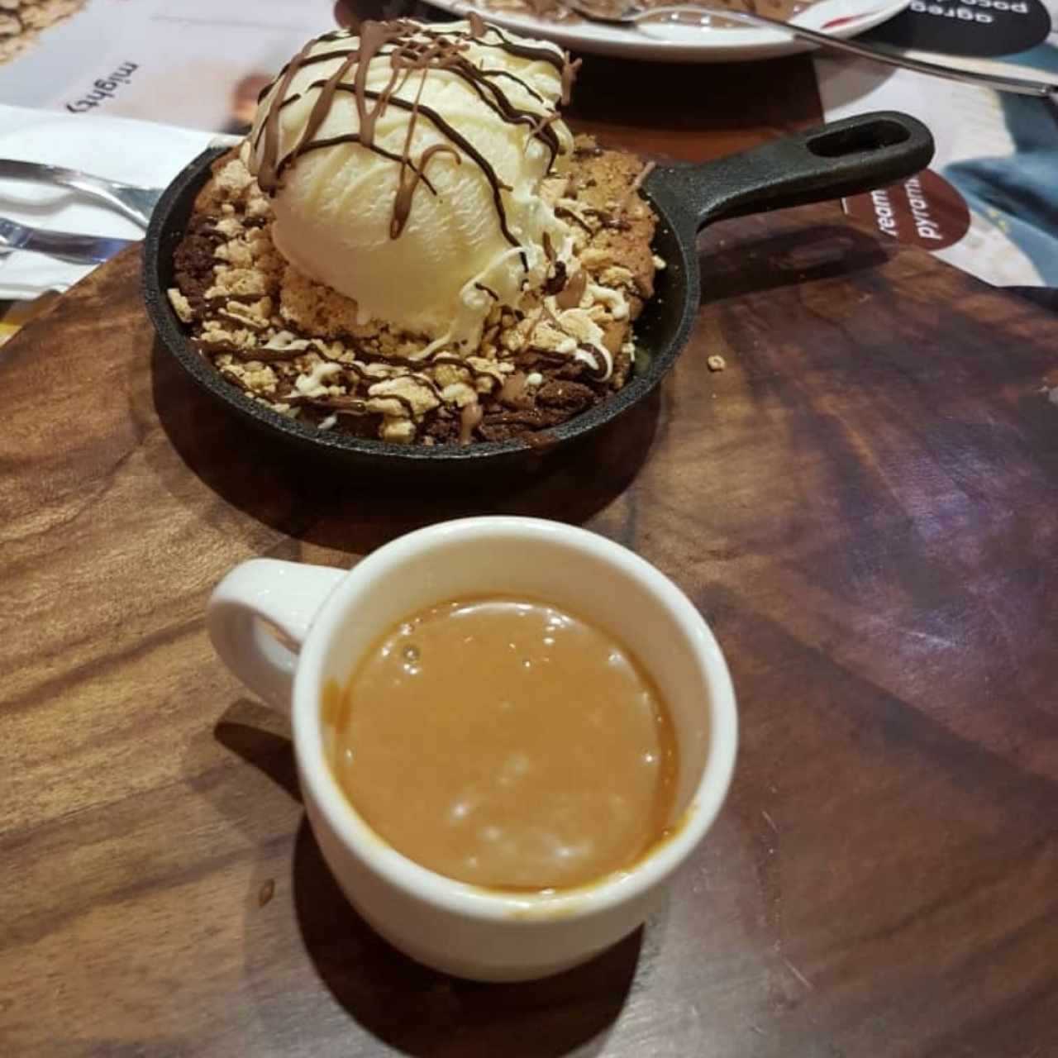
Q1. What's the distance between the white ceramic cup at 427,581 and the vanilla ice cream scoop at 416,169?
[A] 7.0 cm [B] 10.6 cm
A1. [B] 10.6 cm

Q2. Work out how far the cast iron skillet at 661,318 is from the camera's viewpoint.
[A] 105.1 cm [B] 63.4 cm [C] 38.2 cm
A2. [C] 38.2 cm

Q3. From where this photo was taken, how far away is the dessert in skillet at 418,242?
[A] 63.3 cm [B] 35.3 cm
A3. [B] 35.3 cm

